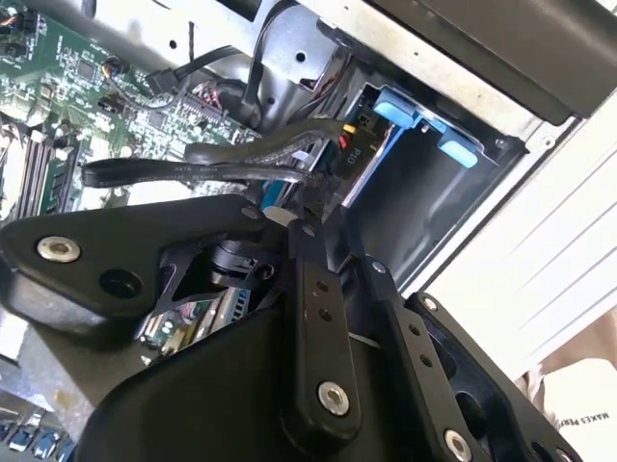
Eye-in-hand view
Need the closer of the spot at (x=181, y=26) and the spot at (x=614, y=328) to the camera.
The spot at (x=181, y=26)
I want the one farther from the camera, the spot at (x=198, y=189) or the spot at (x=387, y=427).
The spot at (x=198, y=189)
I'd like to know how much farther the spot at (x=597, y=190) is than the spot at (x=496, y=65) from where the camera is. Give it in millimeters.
195 millimetres
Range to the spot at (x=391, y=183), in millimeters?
265 millimetres
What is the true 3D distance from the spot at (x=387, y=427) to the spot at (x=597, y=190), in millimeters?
354 millimetres
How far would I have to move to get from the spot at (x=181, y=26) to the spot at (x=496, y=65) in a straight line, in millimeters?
232 millimetres
